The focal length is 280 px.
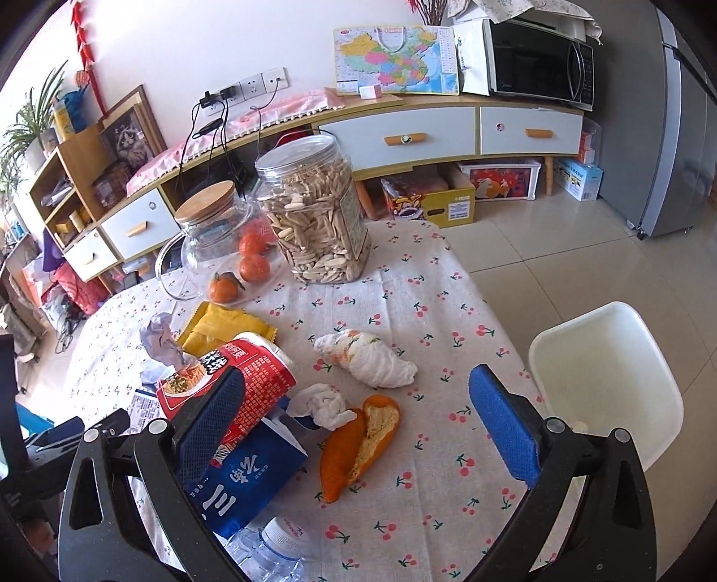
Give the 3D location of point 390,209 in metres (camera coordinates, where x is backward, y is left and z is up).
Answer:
(-0.823, -0.099, 0.254)

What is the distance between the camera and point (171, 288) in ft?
1.245

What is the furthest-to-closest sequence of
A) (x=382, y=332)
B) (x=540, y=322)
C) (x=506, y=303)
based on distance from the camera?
(x=506, y=303) → (x=540, y=322) → (x=382, y=332)

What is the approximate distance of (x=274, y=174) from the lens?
22.9cm

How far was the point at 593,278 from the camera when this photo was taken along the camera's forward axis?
607 millimetres

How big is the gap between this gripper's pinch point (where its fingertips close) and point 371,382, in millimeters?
93

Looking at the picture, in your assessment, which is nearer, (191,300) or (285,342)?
(285,342)

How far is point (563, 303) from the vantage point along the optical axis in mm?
583

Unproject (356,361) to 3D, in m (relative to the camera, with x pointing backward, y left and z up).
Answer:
(-0.218, 0.002, -0.055)

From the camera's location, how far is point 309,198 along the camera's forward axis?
0.244 meters

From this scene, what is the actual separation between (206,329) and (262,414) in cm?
18.3

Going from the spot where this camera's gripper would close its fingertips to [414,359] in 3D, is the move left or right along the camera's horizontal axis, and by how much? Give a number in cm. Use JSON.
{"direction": "right", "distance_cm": 4.8}

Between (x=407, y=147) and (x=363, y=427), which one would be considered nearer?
(x=363, y=427)

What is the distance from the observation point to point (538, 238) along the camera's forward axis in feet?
2.483

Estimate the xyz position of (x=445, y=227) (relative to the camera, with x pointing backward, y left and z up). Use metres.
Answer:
(-0.856, -0.282, 0.213)

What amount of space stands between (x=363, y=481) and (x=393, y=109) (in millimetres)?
817

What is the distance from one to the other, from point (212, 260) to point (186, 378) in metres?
0.187

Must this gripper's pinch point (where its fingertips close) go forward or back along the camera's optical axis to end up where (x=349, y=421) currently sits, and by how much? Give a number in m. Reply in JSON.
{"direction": "forward", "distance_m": 0.064}

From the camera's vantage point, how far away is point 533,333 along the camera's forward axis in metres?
0.555

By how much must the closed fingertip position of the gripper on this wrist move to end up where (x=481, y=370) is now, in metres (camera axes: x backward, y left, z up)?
(0.036, -0.045, 0.007)

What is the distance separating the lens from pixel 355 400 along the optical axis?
0.221 m

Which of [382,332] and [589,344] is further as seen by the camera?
[589,344]

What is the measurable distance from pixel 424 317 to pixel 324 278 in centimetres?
12.2

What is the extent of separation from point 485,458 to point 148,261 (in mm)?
1258

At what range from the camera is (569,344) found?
28.8 cm

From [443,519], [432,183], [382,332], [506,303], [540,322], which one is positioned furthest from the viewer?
[432,183]

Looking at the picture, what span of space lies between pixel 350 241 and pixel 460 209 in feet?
2.161
